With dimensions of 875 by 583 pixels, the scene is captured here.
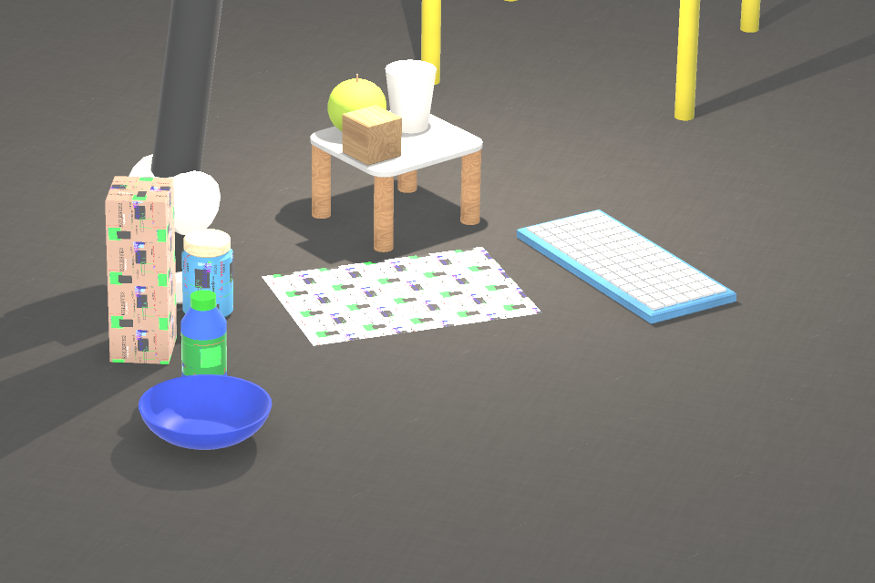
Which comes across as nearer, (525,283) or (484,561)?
(484,561)

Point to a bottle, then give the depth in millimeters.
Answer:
(203, 336), 3835 millimeters

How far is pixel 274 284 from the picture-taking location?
4.136 metres

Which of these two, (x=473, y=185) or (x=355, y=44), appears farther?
(x=355, y=44)

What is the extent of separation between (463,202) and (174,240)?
510 mm

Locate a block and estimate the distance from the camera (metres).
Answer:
(371, 135), 4.184 metres

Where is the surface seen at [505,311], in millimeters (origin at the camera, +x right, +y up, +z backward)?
(84, -24, -4076)

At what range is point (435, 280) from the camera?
13.633 ft

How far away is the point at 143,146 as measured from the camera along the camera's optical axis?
4.540 m

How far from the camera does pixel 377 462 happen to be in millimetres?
3710

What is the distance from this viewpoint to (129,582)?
11.345 feet

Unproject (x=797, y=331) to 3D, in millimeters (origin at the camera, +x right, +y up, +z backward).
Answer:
(440, -48, -4037)

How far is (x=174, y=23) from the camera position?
3.985 metres

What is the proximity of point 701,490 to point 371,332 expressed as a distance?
54.1 cm

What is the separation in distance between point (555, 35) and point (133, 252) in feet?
4.132

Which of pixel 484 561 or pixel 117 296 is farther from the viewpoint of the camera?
pixel 117 296

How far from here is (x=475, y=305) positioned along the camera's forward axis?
4089mm

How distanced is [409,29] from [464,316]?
3.312ft

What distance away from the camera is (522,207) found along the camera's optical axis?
4.369 m
